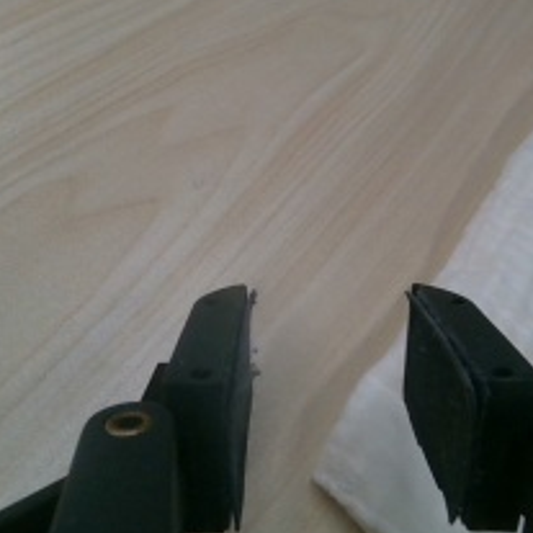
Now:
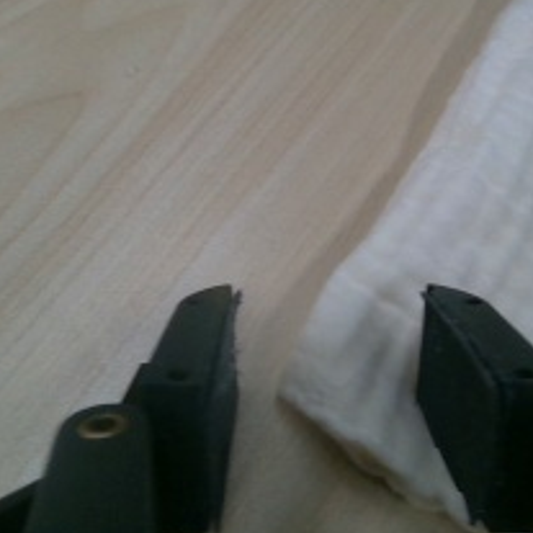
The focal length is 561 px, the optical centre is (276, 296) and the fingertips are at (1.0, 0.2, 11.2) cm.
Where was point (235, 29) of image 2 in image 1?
[287, 151]
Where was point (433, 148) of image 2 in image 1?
[452, 270]
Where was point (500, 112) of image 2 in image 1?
[510, 244]
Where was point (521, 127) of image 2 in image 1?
[527, 259]
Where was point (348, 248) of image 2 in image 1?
[375, 354]
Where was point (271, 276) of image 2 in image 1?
[308, 373]
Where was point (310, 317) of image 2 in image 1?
[343, 415]
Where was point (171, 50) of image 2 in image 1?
[232, 166]
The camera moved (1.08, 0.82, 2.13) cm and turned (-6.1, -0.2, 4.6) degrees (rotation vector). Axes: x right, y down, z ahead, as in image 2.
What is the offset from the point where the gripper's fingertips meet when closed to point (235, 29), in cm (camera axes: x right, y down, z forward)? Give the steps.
Same point in image 1: (287, 151)
Lens distortion: small
Without the rotation = (287, 151) rotated by (6.1, 0.2, -4.6) degrees = (275, 85)
Shift in y = 85 - 29 = 56 px
Pixels from centre = 85 - 296 = -211 px
Depth = (focal length * move down - pixels from centre * move ahead) / shift = (561 * 0.82 - (-211) * 2.13) / 56 = (460.02 - (-449.43)) / 56 = 909.45 / 56 = 16.2 cm
Right of the camera = (x - centre x) * depth / focal length = (235 - 276) * 16.2 / 561 = -1.2 cm
Down from the camera = (y - centre y) * depth / focal length = (29 - 296) * 16.2 / 561 = -7.7 cm
Offset = (right, down, depth) - fingertips = (-1.2, -7.7, 16.2) - (1.0, 0.2, 11.2) = (-2.2, -7.9, 5.0) cm
If I closed now, would that point be between the fingertips? no
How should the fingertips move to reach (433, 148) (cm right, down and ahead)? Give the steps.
Same point in image 1: (452, 270)
Lens distortion: small
Without the rotation = (452, 270) rotated by (6.1, 0.2, -4.6) degrees = (451, 195)
Shift in y = 195 - 148 = 47 px
Pixels from centre = 195 - 296 = -101 px
Depth = (focal length * move down - pixels from centre * move ahead) / shift = (561 * 0.82 - (-101) * 2.13) / 47 = (460.02 - (-215.13)) / 47 = 675.15 / 47 = 14.4 cm
Right of the camera = (x - centre x) * depth / focal length = (433 - 276) * 14.4 / 561 = 4.0 cm
Down from the camera = (y - centre y) * depth / focal length = (148 - 296) * 14.4 / 561 = -3.8 cm
Offset = (right, down, depth) - fingertips = (4.0, -3.8, 14.4) - (1.0, 0.2, 11.2) = (3.0, -4.0, 3.2) cm
If I closed now, would that point be between the fingertips? no
